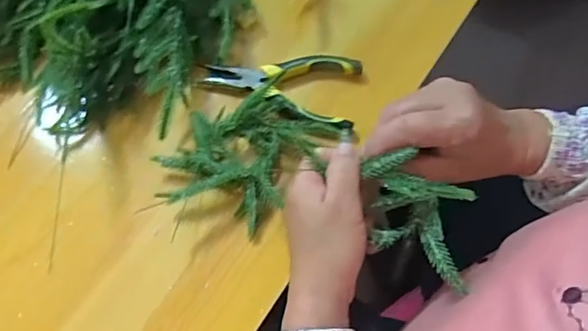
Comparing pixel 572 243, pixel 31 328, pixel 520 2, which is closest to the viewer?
pixel 572 243

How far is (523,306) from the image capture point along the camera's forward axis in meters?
0.286

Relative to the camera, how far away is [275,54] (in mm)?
604

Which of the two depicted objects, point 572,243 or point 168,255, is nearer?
point 572,243

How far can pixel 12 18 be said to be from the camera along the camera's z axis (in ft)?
1.506

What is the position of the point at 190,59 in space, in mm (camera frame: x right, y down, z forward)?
(-94, -97, 480)

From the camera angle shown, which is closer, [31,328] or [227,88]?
[31,328]

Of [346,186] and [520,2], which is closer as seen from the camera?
[346,186]

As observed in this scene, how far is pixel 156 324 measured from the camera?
42.4 centimetres

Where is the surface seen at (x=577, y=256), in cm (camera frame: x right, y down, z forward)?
(16.1, 5.2, 29.9)

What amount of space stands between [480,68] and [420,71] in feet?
2.026

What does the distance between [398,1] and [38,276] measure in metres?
0.451

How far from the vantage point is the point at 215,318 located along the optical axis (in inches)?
16.91

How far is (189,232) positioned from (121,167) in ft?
0.289

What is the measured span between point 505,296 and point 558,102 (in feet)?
3.696

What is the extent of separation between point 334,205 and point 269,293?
0.457 ft

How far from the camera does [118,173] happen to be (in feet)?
1.555

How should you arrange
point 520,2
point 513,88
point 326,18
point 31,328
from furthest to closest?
point 513,88 → point 520,2 → point 326,18 → point 31,328

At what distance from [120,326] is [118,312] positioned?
0.011 m

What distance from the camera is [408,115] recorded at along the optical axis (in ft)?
1.174

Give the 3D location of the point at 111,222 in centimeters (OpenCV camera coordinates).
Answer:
(-16.1, 5.1, 46.4)

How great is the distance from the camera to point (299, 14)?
572 mm

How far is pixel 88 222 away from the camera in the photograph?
1.489 ft
